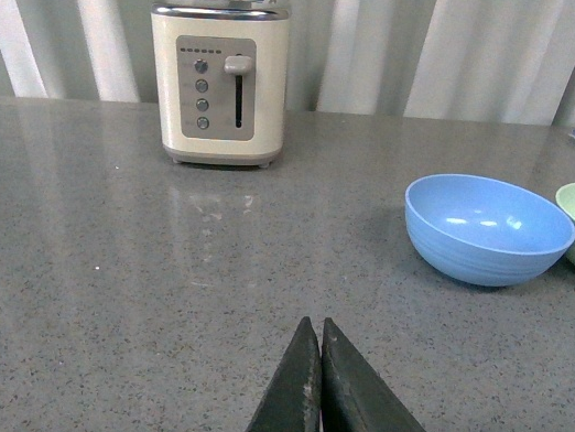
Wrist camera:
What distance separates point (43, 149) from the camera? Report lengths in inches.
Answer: The camera is separated from point (43, 149) by 23 in.
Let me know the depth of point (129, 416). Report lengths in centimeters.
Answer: Point (129, 416) lies at roughly 24 cm from the camera.
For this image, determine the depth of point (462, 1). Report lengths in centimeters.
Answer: In this image, the depth of point (462, 1) is roughly 70 cm.
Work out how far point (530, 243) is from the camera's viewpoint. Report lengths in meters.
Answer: Point (530, 243) appears at a camera distance of 0.39 m.
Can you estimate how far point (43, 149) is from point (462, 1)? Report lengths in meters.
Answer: The estimated distance from point (43, 149) to point (462, 1) is 0.65 m.
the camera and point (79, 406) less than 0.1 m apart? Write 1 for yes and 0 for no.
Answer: 0
